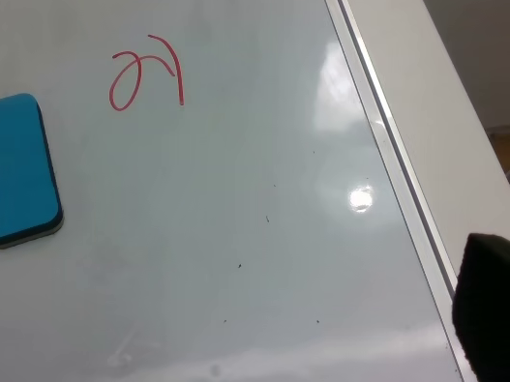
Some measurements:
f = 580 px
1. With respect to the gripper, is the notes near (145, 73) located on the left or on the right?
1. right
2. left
2
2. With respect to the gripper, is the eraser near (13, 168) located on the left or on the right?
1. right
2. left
2
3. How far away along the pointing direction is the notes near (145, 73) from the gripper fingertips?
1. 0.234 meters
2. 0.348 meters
2
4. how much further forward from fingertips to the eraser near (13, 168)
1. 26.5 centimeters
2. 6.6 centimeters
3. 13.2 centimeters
1
